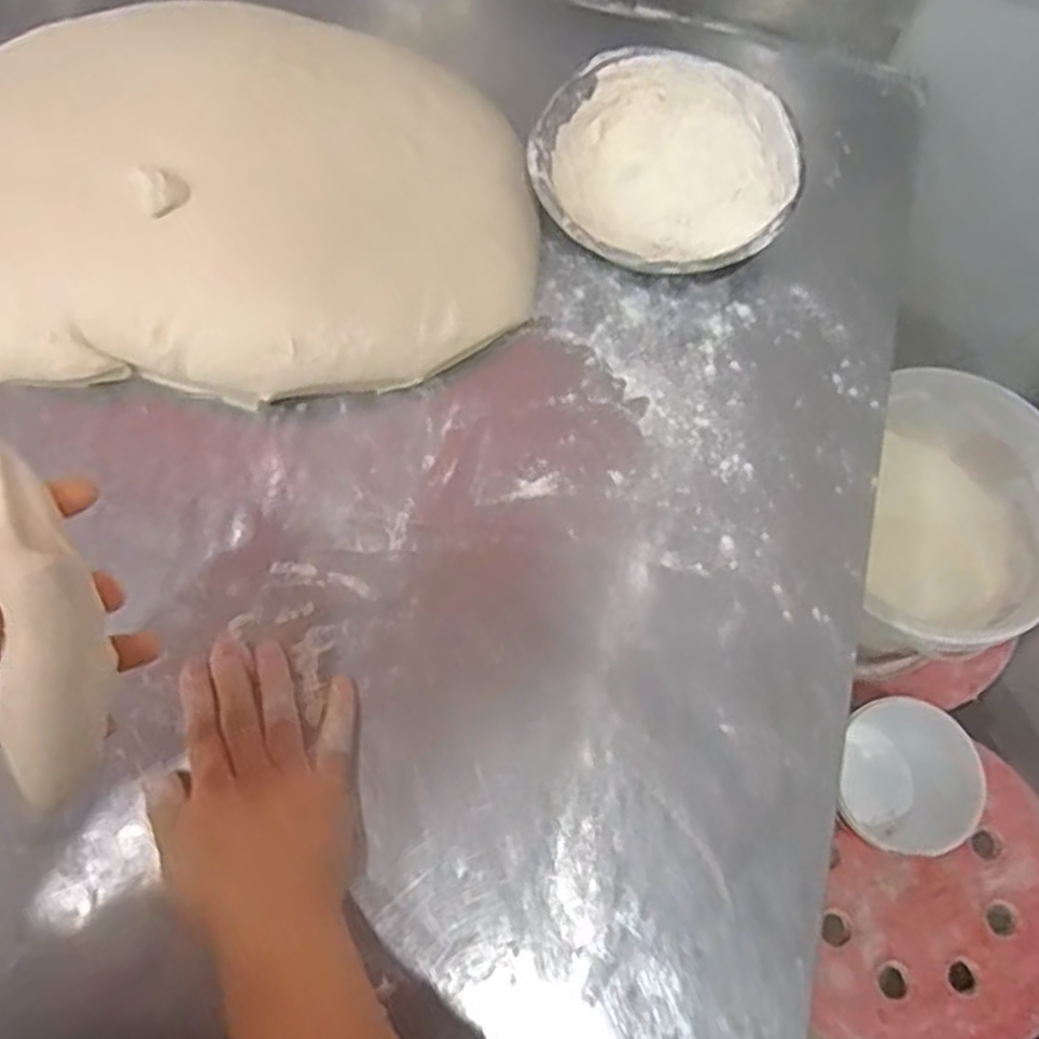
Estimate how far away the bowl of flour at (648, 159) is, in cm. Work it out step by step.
Edges: (525, 159), (802, 159)
True size: about 19.2 cm
Size in pixels = 802 - 525 = 277 px
Focal length: about 870 px
Distance = focal length * true size / size in pixels = 870 * 19.2 / 277 = 60.3 cm
